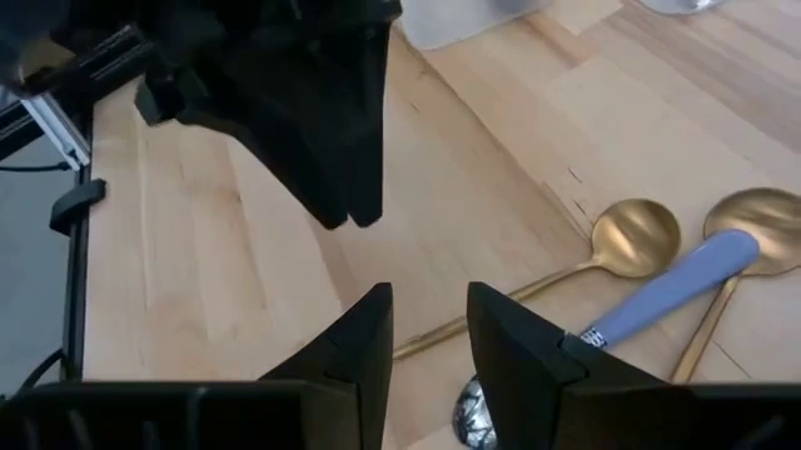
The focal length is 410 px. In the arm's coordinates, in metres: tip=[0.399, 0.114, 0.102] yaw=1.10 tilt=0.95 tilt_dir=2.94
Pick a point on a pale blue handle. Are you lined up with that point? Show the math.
Pale blue handle: pixel (682, 290)
Spot straight below the gripper: (496, 377)
Gap right in the picture ≈ 0.091 m
Gap up in the picture ≈ 0.032 m
Picture right, in the arm's axes = (cos(yaw), sin(yaw)) = (cos(1.10), sin(1.10)) = (0.454, 0.891)
Picture up, in the arm's axes = (-sin(yaw), cos(yaw)) = (-0.891, 0.454)
Move = gap right × picture right + gap up × picture up = 0.091 × (0.454, 0.891) + 0.032 × (-0.891, 0.454) = (0.013, 0.096) m
Goal = tip + move = (0.399, 0.114) + (0.013, 0.096) = (0.412, 0.210) m
Distance to move = √(0.013² + 0.096²) = 0.097 m
Lined up (within 0.02 m)? 0.097 ≥ 0.02, so no
